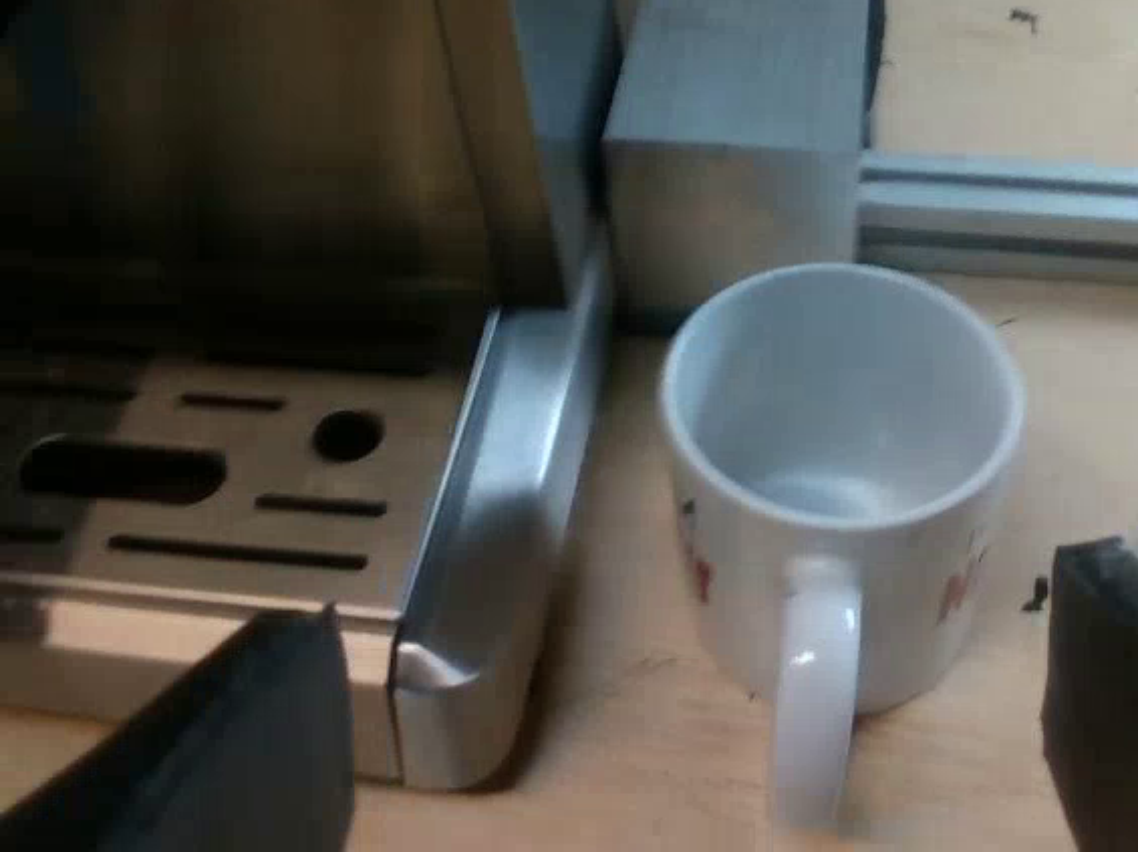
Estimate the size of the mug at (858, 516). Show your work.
True span ≈ 11.5 cm
Edge pixels: (820, 265), (888, 705)
Span in the image = sqrt((888 - 820)^2 + (705 - 265)^2) = 445 px
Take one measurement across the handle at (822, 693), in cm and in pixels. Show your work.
True span ≈ 1.6 cm
Edge pixels: (777, 689), (855, 696)
Span in the image = sqrt((855 - 777)^2 + (696 - 689)^2) = 78 px
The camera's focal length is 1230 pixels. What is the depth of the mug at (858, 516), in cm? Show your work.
Depth = focal length * true span / span in the image = 1230 * 11.5 / 445 = 31.8 cm
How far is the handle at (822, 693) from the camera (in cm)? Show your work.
Depth = focal length * true span / span in the image = 1230 * 1.6 / 78 = 25.2 cm
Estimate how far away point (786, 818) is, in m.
0.271
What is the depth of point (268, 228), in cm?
34.9
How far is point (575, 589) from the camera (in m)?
0.355
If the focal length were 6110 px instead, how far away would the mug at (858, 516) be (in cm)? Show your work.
Depth = focal length * true span / span in the image = 6110 * 11.5 / 445 = 157.9 cm
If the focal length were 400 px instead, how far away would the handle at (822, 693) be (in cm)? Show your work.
Depth = focal length * true span / span in the image = 400 * 1.6 / 78 = 8.2 cm
